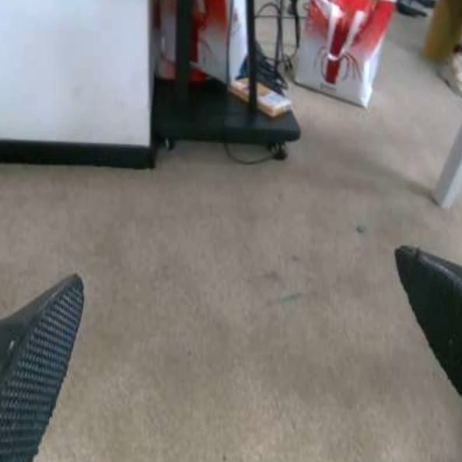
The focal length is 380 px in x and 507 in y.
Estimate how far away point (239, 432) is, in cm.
54.1
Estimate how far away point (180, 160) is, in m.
1.018
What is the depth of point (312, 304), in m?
0.724
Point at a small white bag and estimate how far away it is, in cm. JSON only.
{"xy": [344, 37], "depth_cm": 132.2}
